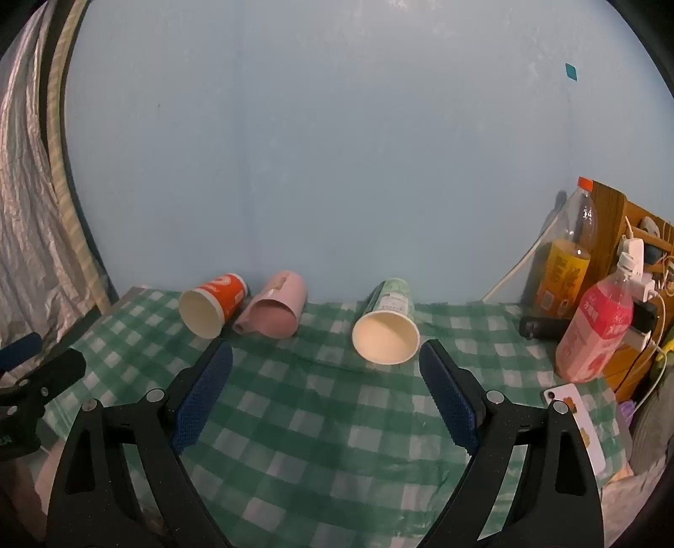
Input: Range to point (514, 391)?
Output: 252mm
Input: From where the camera sits, does point (397, 332) lie nearer than point (195, 272)? Write 1 for yes and 0 for no.
Output: 1
Input: how far away is point (397, 332) from point (195, 272)
Output: 401mm
Input: Depth to point (300, 394), please.
Output: 293mm
Input: Estimate the distance from the camera to point (403, 472).
Output: 195mm
Input: Camera distance of point (393, 152)?
Output: 337mm
Input: How far into the scene is point (357, 247), counting from the camera?
Output: 417mm
Input: Give me the direct distance from point (393, 152) to point (514, 391).
Output: 375mm
